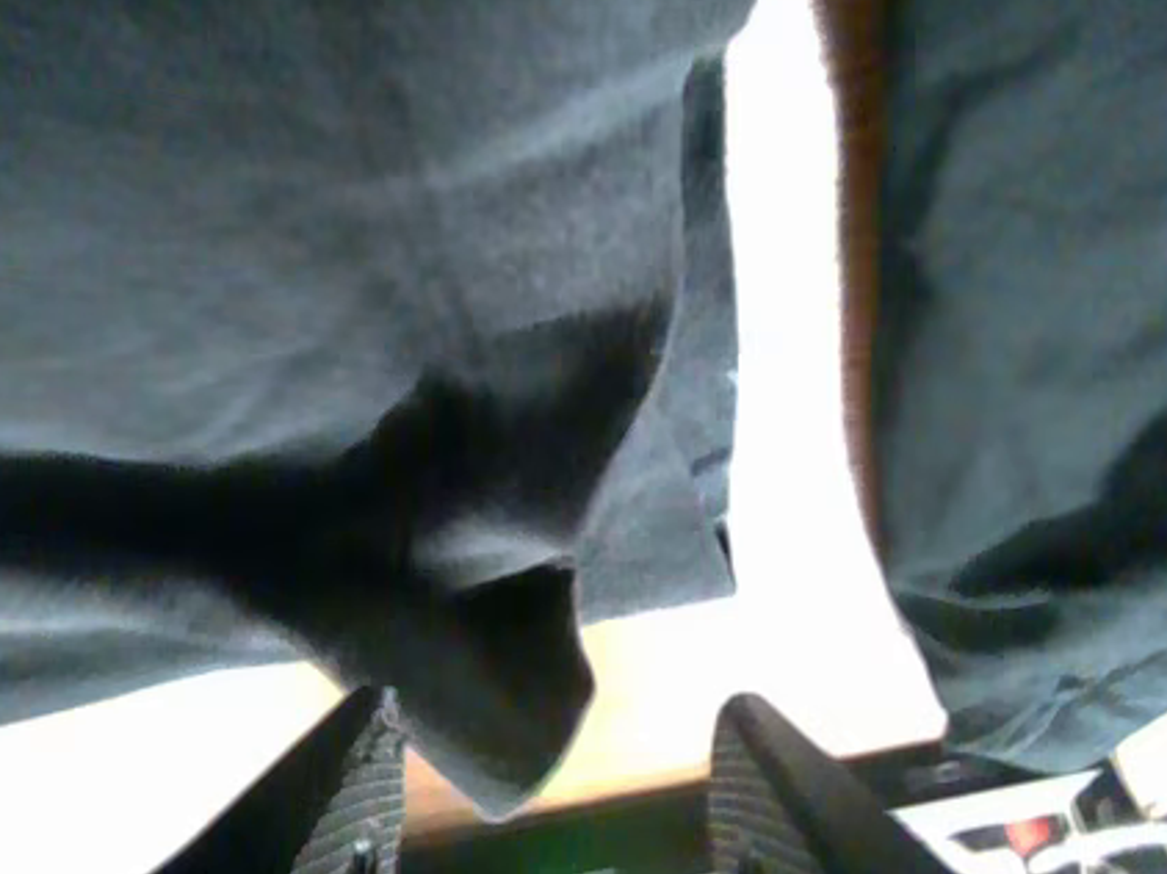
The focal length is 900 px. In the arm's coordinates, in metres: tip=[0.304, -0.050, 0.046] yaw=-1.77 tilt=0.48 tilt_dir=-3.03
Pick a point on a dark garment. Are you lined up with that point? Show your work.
Dark garment: pixel (1160, 377)
Where the gripper would land: (503, 409)
Gap right in the image ≈ 0.089 m
Gap up in the image ≈ 0.004 m
Image right, in the arm's axes = (cos(yaw), sin(yaw)) = (cos(-1.77), sin(-1.77)) = (-0.198, -0.980)
Image up, in the arm's axes = (-sin(yaw), cos(yaw)) = (0.980, -0.198)
Move = gap right × image right + gap up × image up = 0.089 × (-0.198, -0.980) + 0.004 × (0.980, -0.198) = (-0.014, -0.088) m
Target = tip + move = (0.304, -0.050) + (-0.014, -0.088) = (0.290, -0.138) m
Distance to move = √((-0.014)² + (-0.088)²) = 0.089 m
Lined up (within 0.02 m)? 0.089 ≥ 0.02, so no
